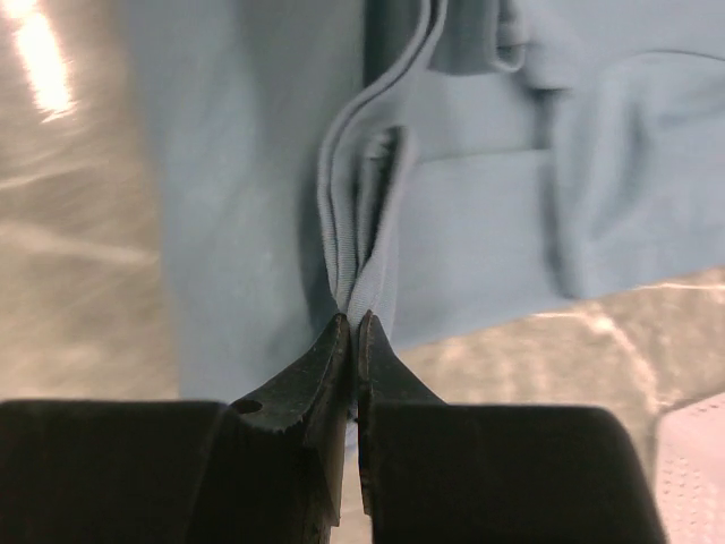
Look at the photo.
Operator: From this vantage point, how far off is point column 442, row 30?
Robot: 217 mm.
Operator: What is the depth value of point column 450, row 50?
Robot: 221 mm.
Operator: How much is the distance from point column 90, row 62 to point column 442, row 30?
Robot: 159 mm.
